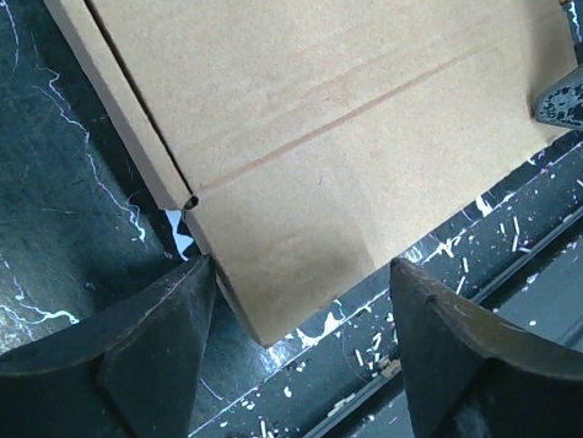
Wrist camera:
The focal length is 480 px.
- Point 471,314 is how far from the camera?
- 3.8 inches
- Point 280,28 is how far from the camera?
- 5.7 inches
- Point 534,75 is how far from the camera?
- 7.3 inches
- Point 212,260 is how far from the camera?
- 5.6 inches
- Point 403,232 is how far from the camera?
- 6.4 inches
